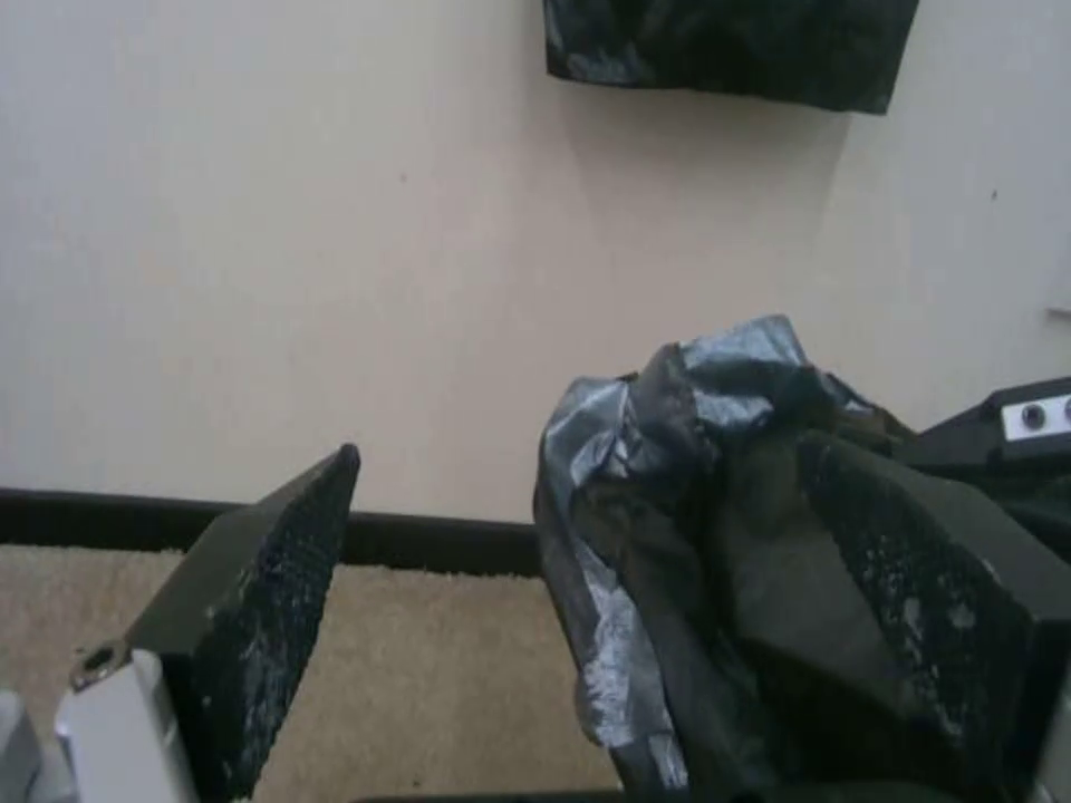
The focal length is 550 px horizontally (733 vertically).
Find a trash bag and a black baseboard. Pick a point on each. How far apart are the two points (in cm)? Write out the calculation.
Trash bag: at (827, 54), depth ≈ 42.1 cm
Black baseboard: at (35, 516), depth ≈ 56.0 cm
Gap across the image ≈ 80.4 cm
Depth gap = 56.0 - 42.1 = 13.9 cm
Straight-line distance = √(gap across the image² + depth gap²) = √(80.4² + 13.9²) = 81.6 cm
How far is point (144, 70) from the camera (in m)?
0.419
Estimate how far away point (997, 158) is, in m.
0.488
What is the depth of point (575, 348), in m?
0.553
